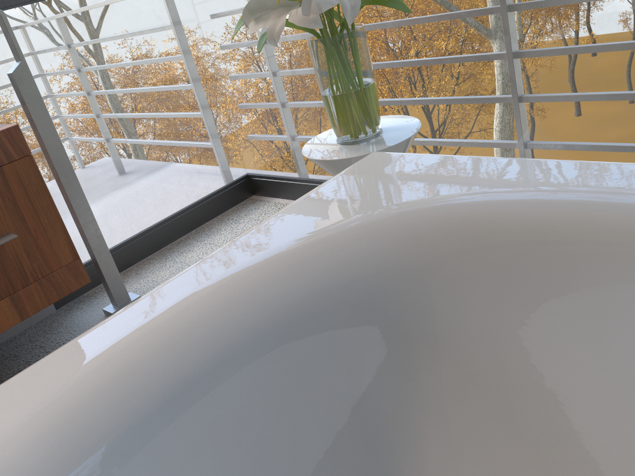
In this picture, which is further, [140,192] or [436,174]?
[140,192]

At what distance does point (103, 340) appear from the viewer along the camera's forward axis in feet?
2.90

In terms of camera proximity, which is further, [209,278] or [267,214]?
[267,214]

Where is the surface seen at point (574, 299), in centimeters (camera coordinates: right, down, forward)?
(37, 9, 89)

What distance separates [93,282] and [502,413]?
1.77 meters

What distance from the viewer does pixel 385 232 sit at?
1.01m

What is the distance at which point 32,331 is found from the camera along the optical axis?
213 cm

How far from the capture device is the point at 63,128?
7.67m

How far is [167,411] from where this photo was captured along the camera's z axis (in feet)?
2.70

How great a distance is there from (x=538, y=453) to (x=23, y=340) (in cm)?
175

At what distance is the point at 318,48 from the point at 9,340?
148cm

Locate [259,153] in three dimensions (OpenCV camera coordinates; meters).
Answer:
(-5.01, -7.35, 53.49)

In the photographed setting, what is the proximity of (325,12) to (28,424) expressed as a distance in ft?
3.38

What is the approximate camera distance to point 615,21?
2.87 meters

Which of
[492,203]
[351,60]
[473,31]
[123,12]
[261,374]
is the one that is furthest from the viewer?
[473,31]

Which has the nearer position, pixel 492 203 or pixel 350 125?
pixel 492 203

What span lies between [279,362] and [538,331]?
1.28 ft

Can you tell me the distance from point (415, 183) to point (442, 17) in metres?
4.71

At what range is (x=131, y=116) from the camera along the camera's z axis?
25.4 feet

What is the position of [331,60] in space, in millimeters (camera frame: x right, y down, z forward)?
(32, -405, 1401)

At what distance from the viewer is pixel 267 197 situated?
274cm

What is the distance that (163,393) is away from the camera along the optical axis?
2.71 ft

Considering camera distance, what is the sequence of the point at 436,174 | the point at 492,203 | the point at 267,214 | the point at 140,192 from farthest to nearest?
1. the point at 140,192
2. the point at 267,214
3. the point at 436,174
4. the point at 492,203
